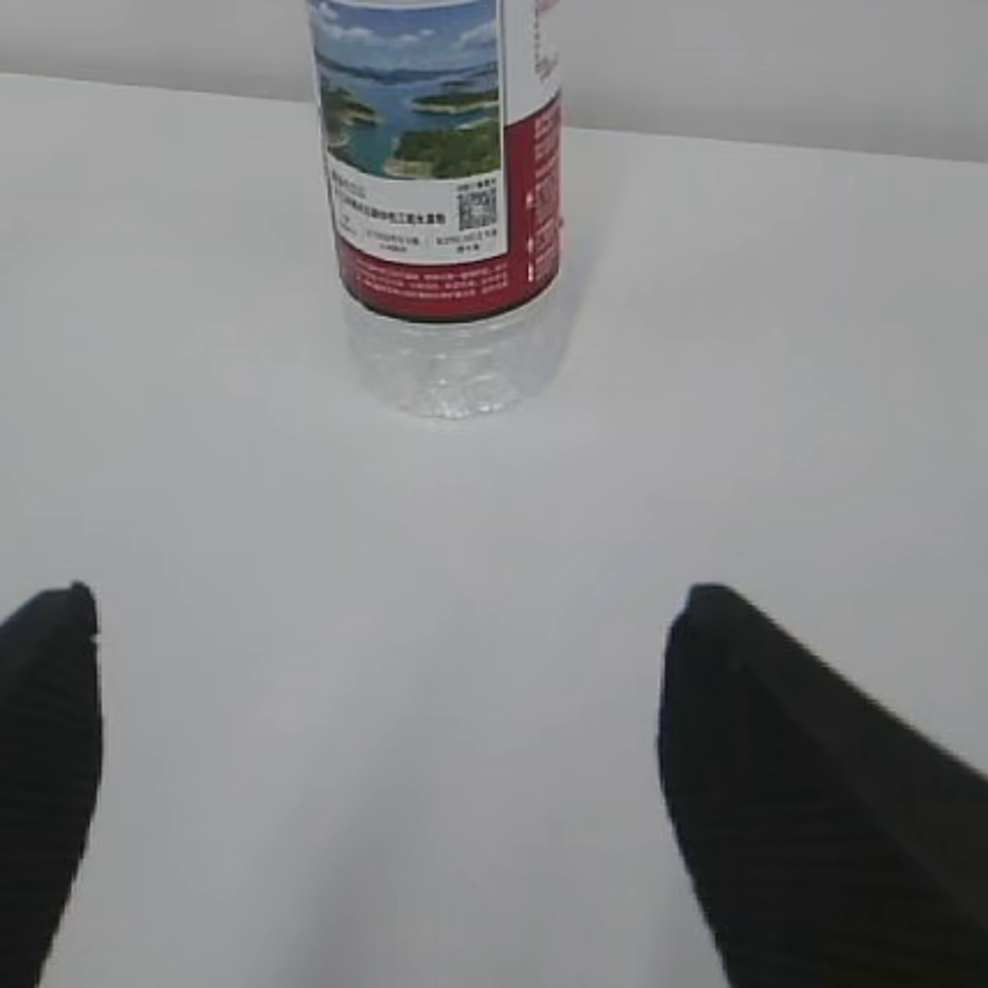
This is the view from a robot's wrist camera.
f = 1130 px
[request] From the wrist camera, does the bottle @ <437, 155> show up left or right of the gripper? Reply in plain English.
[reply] Right for the bottle @ <437, 155>.
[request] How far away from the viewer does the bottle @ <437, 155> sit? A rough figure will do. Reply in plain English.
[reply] I'd say 0.27 metres.
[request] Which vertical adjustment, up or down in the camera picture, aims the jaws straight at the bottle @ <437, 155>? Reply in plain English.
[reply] I'd say up.
